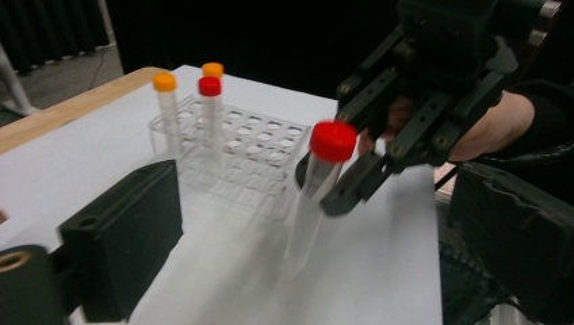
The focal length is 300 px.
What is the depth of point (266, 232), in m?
0.295
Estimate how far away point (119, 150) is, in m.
0.374
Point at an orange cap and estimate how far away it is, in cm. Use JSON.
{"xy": [164, 79], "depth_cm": 27.5}
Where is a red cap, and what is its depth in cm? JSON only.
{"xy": [333, 136], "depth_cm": 13.3}
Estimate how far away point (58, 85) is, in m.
1.770
